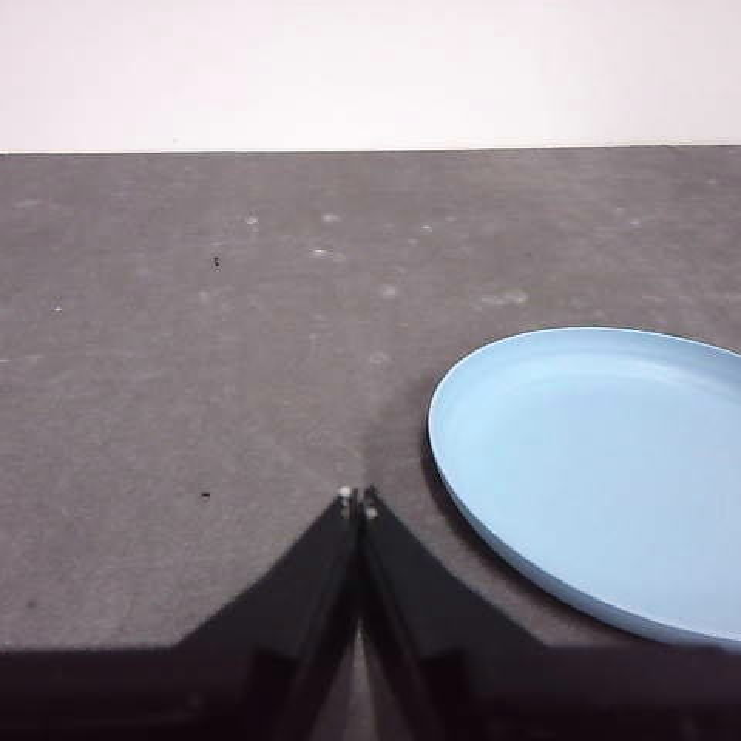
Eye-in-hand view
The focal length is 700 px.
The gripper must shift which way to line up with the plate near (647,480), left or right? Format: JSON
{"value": "right"}
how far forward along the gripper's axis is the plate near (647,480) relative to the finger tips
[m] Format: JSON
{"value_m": 0.164}
